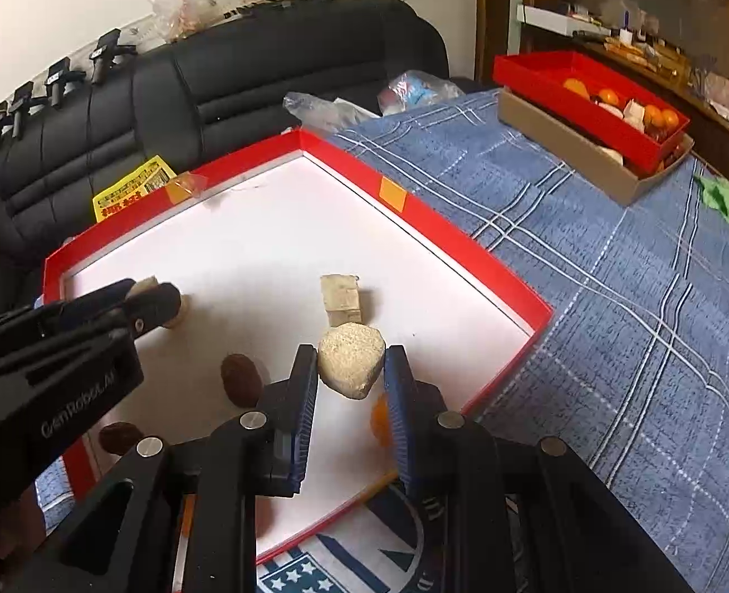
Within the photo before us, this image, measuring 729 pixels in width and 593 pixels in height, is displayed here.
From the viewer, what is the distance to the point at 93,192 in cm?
77.3

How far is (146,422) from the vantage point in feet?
0.50

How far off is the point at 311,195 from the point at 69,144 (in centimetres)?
102.6

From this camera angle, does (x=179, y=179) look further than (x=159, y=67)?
No

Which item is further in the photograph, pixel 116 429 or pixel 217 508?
pixel 116 429

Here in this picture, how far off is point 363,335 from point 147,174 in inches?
34.70

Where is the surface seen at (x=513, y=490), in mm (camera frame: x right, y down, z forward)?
(36, 47, 68)

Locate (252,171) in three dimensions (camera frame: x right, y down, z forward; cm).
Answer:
(-9.9, -11.0, 27.7)

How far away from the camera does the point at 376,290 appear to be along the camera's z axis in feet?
0.68

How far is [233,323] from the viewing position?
7.55 inches

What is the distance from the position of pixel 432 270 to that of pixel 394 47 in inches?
42.37

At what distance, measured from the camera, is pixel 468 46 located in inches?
45.56

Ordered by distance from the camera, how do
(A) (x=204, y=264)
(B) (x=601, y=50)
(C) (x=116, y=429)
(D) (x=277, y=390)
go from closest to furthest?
1. (D) (x=277, y=390)
2. (C) (x=116, y=429)
3. (A) (x=204, y=264)
4. (B) (x=601, y=50)

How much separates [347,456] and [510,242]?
18.4 centimetres

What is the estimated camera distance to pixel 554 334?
18.7cm

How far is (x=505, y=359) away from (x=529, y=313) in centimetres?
2.9

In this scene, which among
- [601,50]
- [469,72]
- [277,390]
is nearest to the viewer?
[277,390]

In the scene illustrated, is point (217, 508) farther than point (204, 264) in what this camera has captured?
No

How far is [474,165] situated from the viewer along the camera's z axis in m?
0.29

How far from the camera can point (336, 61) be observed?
89.9 centimetres

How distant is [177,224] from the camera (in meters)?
0.25

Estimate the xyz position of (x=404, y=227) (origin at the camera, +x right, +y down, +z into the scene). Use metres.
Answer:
(0.028, -0.048, 0.236)

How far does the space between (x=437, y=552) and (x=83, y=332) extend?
169 millimetres
